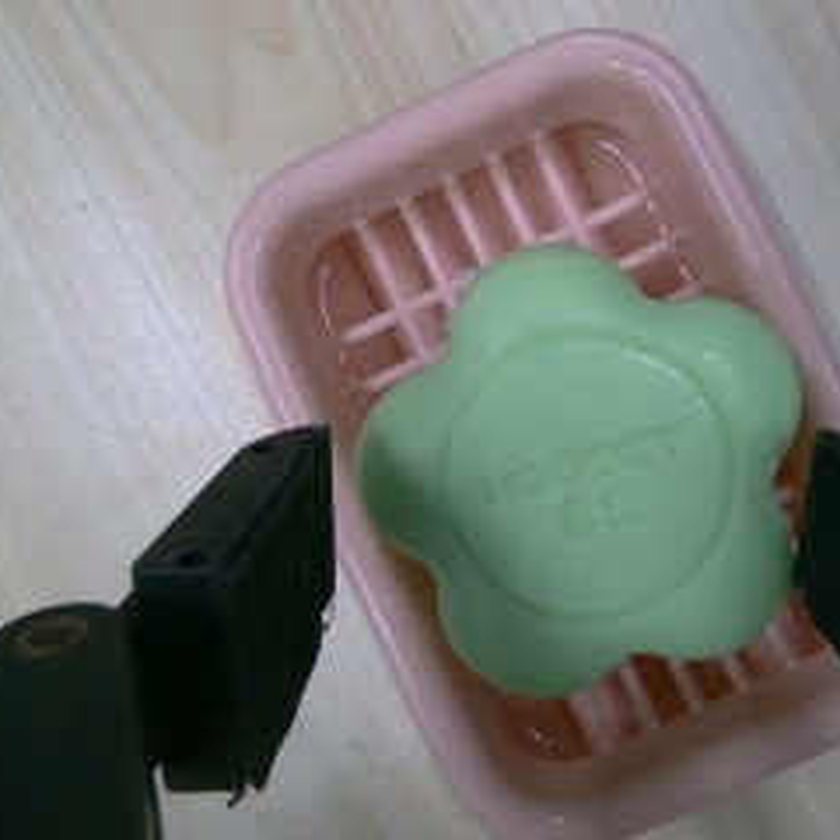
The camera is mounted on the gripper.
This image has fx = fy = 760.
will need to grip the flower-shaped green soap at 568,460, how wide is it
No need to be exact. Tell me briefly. Somewhere near 6 centimetres.
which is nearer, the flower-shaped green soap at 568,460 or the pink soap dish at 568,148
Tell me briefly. The closer one is the flower-shaped green soap.
